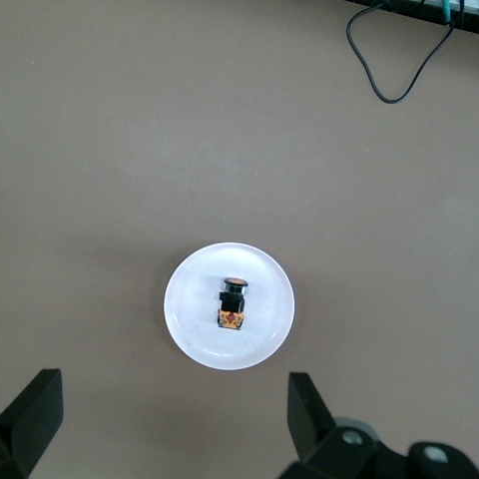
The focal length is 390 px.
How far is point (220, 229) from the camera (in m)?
0.557
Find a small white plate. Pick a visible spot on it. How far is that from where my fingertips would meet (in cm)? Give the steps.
Where the fingertips would meet: at (178, 381), depth ~ 16.4 cm
Small white plate: at (196, 284), depth ~ 56.1 cm
Ahead = object depth - fingertip depth = 56.1 - 16.4 = 39.7 cm
Right of the fingertips ~ -0.1 cm
Down from the fingertips ~ 0.4 cm
Total distance = sqrt(ahead**2 + right**2 + down**2) = sqrt(39.7**2 + (-0.1)**2 + 0.4**2) = 39.7 cm
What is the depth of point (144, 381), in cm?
58.0
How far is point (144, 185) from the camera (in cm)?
55.4
